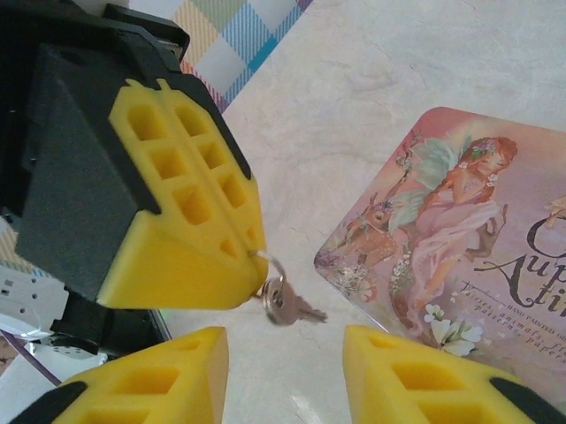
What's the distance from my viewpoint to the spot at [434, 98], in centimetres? That's 41.0 centimetres.
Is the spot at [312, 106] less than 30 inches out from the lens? yes
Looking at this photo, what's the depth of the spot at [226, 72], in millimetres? Estimated at 744 millimetres.
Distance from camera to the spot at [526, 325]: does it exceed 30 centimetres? no
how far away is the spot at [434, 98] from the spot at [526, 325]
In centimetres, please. I get 29.6 centimetres.
